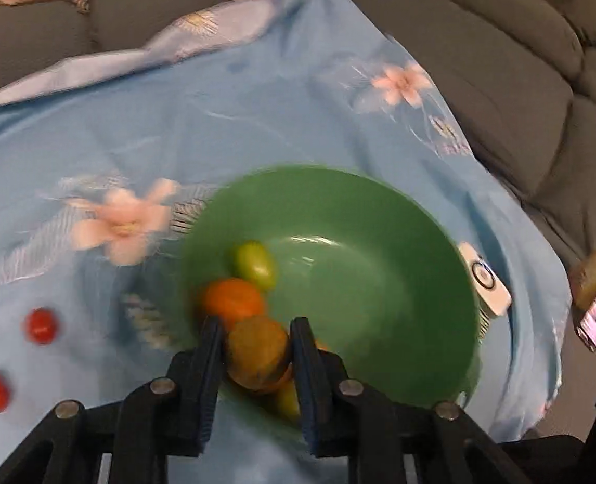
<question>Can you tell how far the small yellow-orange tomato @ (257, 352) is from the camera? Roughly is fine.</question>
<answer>Roughly 0.10 metres.</answer>
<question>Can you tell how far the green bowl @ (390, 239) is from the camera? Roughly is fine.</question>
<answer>Roughly 0.27 metres.</answer>
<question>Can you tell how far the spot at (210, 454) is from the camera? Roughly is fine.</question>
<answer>Roughly 0.16 metres.</answer>
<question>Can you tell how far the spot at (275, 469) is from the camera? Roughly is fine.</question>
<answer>Roughly 0.15 metres.</answer>
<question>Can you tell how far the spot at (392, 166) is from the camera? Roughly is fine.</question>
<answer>Roughly 0.45 metres.</answer>
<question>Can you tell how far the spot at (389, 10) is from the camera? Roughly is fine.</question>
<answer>Roughly 0.57 metres.</answer>
